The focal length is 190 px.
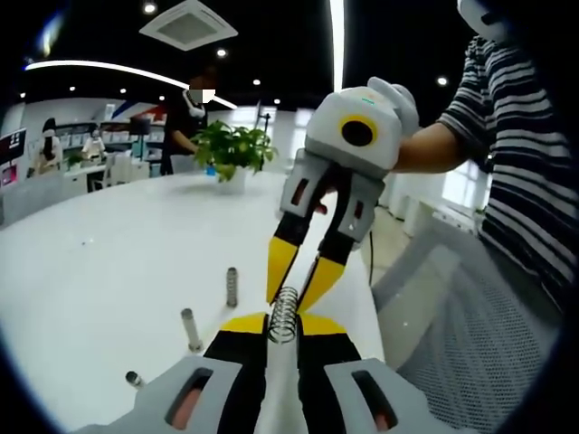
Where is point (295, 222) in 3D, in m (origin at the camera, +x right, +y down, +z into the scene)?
(0.006, -0.001, 0.143)

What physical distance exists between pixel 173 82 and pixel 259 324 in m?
5.166

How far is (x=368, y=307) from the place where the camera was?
255 millimetres

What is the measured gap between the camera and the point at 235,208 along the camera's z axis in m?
0.633

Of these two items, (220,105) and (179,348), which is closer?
(179,348)

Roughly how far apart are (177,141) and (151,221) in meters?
1.030

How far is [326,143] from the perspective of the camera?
5.36 inches

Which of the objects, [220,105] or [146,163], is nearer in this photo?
[146,163]

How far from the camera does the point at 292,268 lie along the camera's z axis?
1.108 ft

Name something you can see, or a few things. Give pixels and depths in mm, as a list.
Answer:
- spring [282,315]: 111 mm

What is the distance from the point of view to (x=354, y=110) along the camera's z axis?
0.104 meters

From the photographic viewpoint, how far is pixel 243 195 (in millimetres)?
811

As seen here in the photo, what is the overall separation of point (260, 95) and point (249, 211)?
15.720 feet

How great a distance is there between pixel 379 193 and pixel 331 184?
4.5 cm

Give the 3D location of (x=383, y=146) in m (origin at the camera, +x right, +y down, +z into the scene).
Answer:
(0.068, -0.055, 0.116)

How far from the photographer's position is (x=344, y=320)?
228mm

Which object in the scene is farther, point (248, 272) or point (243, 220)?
point (243, 220)

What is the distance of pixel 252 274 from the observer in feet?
0.999
